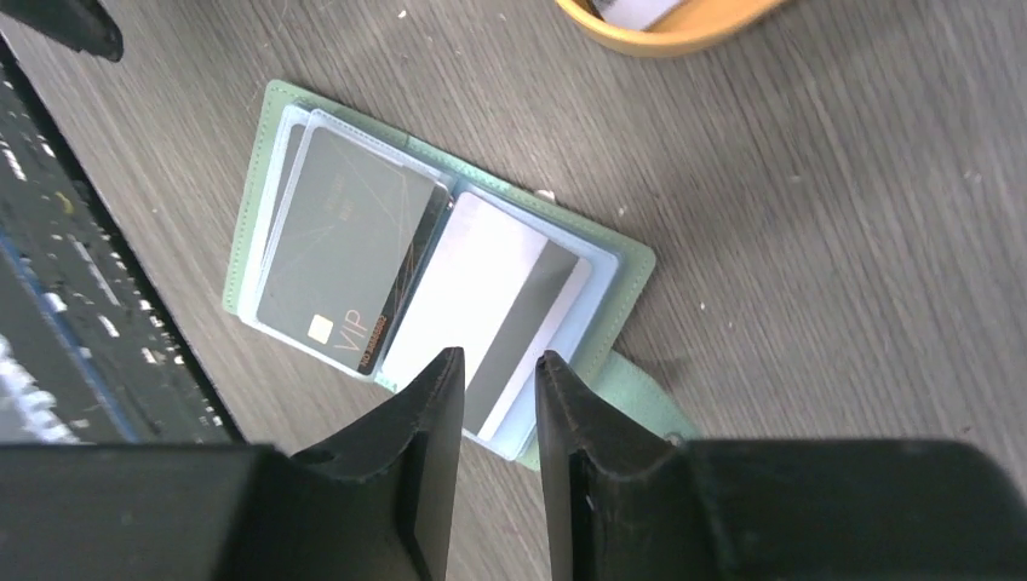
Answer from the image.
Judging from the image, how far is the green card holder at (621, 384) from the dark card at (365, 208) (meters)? 0.117 meters.
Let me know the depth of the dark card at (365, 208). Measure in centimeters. 19.1 centimeters.
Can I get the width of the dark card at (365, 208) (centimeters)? 5.5 centimeters.
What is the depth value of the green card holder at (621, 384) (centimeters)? 20.1 centimeters.
